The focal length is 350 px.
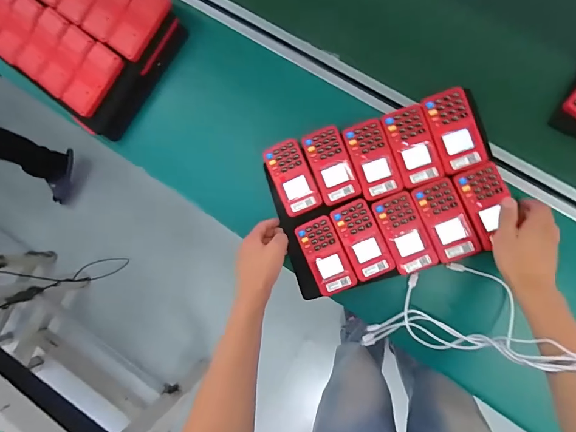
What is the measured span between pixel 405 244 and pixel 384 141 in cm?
16.3

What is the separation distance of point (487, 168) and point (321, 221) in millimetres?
258

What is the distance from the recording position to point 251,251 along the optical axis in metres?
0.508

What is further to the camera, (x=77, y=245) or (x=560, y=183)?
(x=77, y=245)

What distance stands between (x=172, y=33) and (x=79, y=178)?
1.126 meters

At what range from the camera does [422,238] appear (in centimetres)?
53.0

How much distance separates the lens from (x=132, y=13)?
1.868 ft

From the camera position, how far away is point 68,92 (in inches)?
23.20

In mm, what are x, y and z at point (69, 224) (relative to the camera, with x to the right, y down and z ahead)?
(-945, 35, 1503)

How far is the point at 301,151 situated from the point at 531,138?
350 mm

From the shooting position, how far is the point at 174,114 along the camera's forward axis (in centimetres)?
66.4

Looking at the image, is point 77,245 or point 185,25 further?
point 77,245

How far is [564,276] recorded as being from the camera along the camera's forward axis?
1.750ft

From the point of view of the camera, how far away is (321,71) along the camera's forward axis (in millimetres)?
578

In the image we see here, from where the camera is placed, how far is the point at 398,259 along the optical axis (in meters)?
0.538

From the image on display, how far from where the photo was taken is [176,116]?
66.6 cm

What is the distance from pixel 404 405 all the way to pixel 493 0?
33.98 inches

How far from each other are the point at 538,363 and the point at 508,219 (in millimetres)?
184

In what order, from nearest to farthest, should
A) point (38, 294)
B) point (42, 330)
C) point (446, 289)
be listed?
point (446, 289) → point (38, 294) → point (42, 330)

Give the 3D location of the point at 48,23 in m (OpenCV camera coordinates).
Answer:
(-0.404, -0.325, 0.587)

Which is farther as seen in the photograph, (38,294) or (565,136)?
(38,294)

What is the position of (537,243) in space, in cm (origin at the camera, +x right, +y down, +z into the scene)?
(32.7, 3.5, 45.6)

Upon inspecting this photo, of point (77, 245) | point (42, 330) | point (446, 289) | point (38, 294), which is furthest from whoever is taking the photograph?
point (77, 245)
